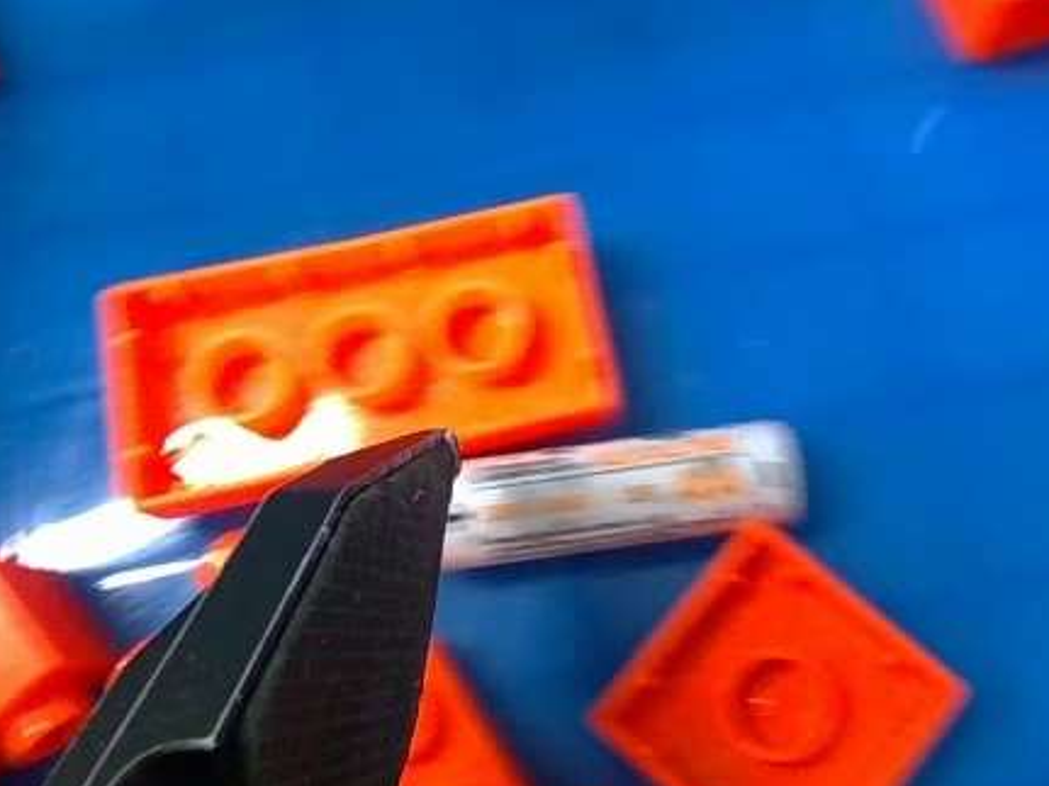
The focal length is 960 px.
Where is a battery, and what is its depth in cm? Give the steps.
Position in the image: (558, 502)
Edge pixels: (613, 440), (627, 544)
Apparent size = sqrt((627 - 613)**2 + (544 - 440)**2) = 105 px
True size ~ 1.3 cm
Depth = focal length * true size / apparent size = 960 * 1.3 / 105 = 11.9 cm
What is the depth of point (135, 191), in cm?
14.9
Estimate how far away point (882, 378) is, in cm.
14.1
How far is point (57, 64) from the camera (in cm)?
15.7
